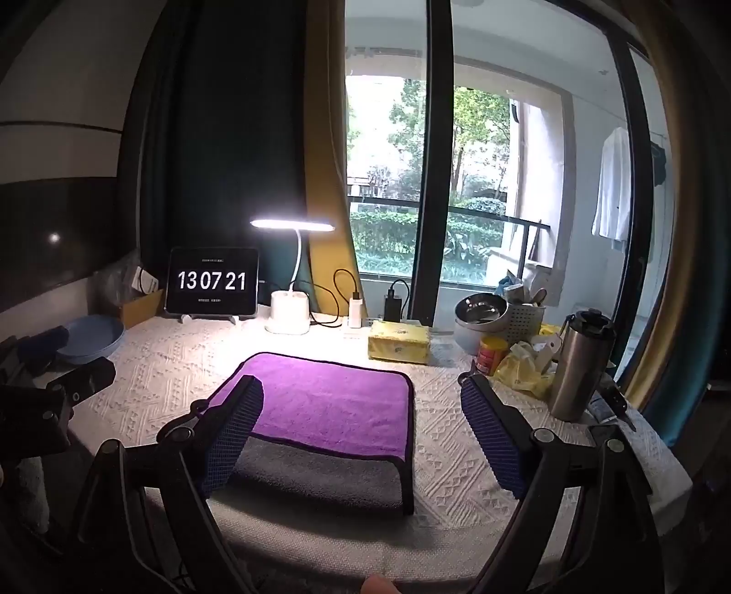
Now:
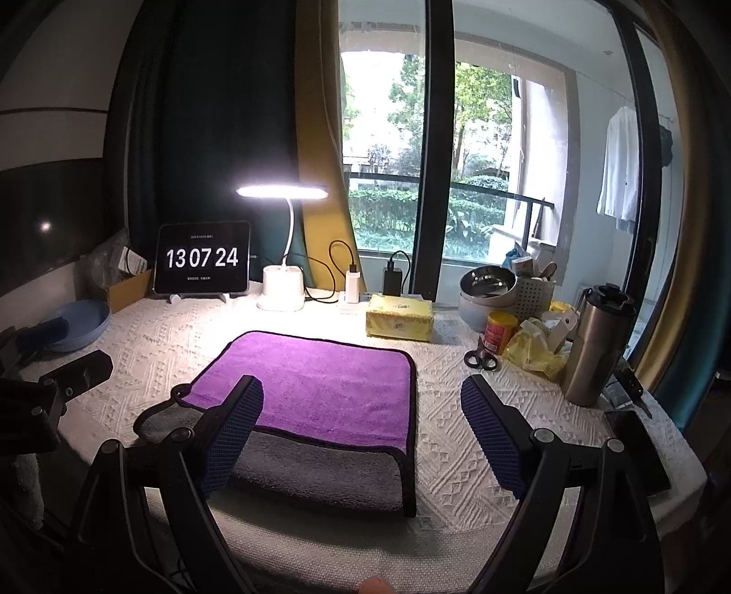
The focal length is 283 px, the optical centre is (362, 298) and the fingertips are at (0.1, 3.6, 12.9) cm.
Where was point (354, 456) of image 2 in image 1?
[360, 463]
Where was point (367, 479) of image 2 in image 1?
[371, 483]
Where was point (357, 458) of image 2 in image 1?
[362, 465]
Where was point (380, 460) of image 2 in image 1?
[383, 467]
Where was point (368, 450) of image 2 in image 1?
[372, 459]
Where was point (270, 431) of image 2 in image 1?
[284, 442]
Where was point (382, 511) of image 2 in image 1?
[384, 508]
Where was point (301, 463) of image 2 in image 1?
[313, 469]
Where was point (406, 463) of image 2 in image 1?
[405, 469]
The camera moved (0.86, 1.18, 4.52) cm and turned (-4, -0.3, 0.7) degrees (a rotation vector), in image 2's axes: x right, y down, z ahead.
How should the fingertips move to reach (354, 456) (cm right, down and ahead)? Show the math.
Match in image 1: (360, 463)
Lens distortion: too large to triangulate
Depth ~ 24.9 cm
Right of the camera ~ -0.7 cm
Down from the camera ~ 15.6 cm
From the fingertips = (right, down, depth) - fingertips = (-0.7, 15.6, 24.9) - (0.1, 3.6, 12.9) = (-0.8, 12.0, 12.0) cm
If I closed now, would that point be between the fingertips? no
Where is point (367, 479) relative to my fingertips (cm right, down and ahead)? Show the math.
Match in image 1: (371, 483)
Lens distortion: too large to triangulate
Depth ~ 21.7 cm
Right of the camera ~ 0.5 cm
Down from the camera ~ 16.4 cm
From the fingertips = (right, down, depth) - fingertips = (0.5, 16.4, 21.7) - (0.1, 3.6, 12.9) = (0.4, 12.8, 8.8) cm
If I closed now, would that point be between the fingertips? no
